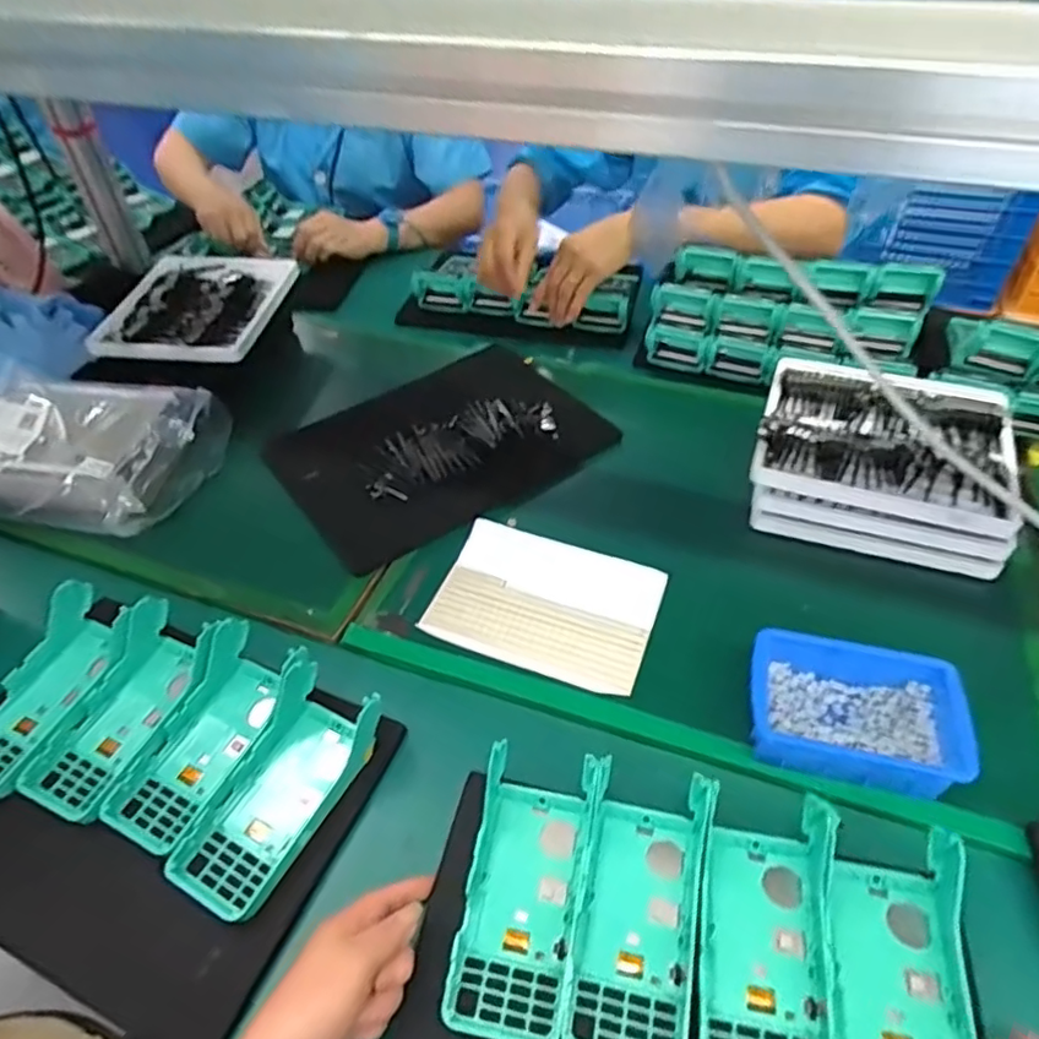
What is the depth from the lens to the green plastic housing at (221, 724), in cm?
54.3
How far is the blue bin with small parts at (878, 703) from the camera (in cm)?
52.6
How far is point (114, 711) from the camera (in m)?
0.532
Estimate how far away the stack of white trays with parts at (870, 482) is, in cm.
70.5
